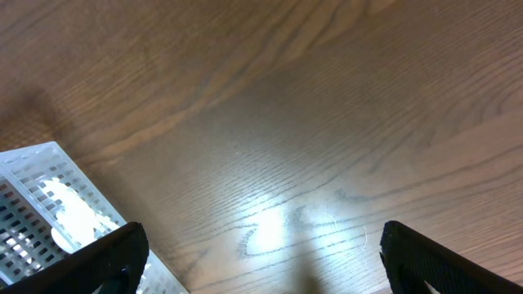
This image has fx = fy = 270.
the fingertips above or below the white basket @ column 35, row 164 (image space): Below
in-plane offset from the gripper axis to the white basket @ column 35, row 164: Left by 0.28 m; down by 0.08 m
